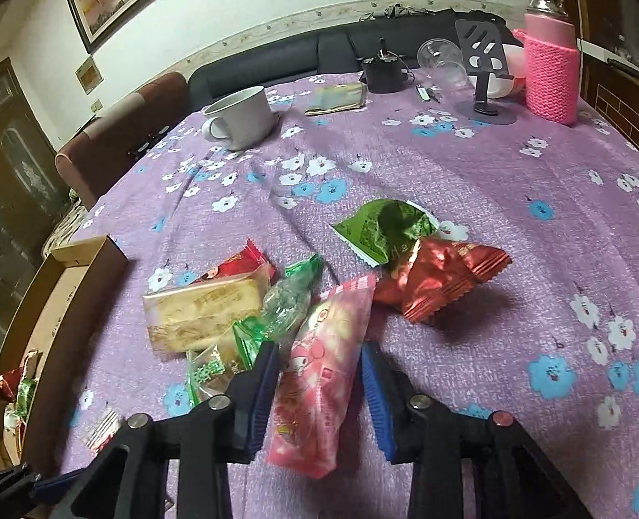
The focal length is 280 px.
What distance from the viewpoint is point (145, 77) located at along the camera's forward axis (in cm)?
142.8

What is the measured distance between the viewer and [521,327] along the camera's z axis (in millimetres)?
112

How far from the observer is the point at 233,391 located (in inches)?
3.25

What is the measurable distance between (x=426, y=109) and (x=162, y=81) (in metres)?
1.743

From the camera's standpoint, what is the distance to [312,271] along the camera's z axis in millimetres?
157

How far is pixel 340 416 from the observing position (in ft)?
0.329

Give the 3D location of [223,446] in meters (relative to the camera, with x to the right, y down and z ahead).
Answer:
(-0.026, 0.051, 0.061)

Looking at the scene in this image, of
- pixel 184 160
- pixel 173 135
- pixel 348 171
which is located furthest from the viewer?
pixel 173 135

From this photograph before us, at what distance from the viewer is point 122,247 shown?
0.857ft

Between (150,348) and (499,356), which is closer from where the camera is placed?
(499,356)

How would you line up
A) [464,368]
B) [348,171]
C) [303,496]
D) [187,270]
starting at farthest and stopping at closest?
[348,171]
[187,270]
[464,368]
[303,496]

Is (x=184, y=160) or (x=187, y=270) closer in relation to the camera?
(x=187, y=270)

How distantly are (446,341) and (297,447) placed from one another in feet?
0.275

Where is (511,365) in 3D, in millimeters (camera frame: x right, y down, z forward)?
(91, 48, 102)

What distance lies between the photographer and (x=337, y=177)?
221 mm

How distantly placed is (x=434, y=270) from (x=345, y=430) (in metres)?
0.079

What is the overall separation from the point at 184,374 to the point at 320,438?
94 millimetres

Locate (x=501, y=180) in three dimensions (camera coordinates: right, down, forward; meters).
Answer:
(0.143, -0.065, 0.182)

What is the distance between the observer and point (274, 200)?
22.3 centimetres

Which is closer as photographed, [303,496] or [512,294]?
[303,496]

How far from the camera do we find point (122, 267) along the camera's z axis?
23.1 centimetres

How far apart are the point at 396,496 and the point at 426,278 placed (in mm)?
93

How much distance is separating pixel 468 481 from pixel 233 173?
0.311m
